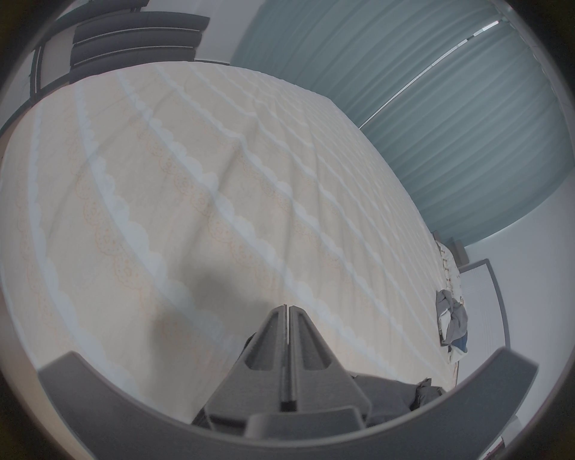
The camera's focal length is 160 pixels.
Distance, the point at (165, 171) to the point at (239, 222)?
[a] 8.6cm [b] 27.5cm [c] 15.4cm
[a] 8.6cm
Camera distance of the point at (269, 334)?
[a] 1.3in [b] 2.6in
[b] 2.6in
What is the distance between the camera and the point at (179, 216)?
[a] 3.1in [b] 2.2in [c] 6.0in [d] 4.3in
[d] 4.3in
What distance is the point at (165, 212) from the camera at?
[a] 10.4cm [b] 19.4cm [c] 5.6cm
[a] 10.4cm
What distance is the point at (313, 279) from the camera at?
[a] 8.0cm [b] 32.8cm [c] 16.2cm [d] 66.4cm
[c] 16.2cm
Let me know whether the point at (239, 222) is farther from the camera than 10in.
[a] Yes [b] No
[b] No
